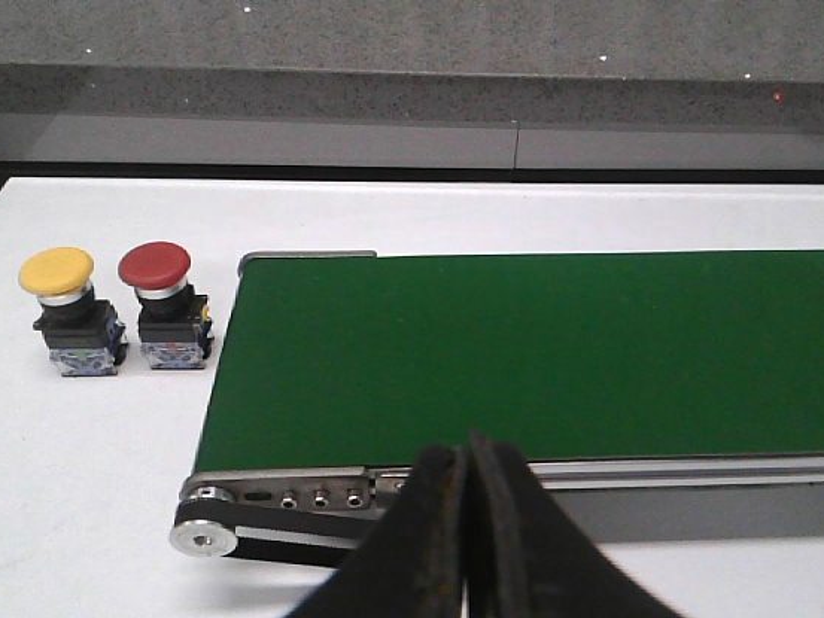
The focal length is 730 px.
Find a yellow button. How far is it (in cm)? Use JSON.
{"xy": [55, 271], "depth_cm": 40.8}
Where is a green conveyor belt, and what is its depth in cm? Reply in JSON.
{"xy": [361, 361], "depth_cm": 37.3}
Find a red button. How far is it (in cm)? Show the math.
Position in the image: (155, 267)
Opposite edges: (119, 265), (189, 265)
Size in pixels = 189 - 119 = 70 px
True size ≈ 3.8 cm
Distance from the camera = focal length · true size / size in pixels = 730 · 3.8 / 70 = 39.6 cm
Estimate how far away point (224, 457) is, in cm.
32.7
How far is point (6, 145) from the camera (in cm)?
58.9
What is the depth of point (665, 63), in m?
0.57
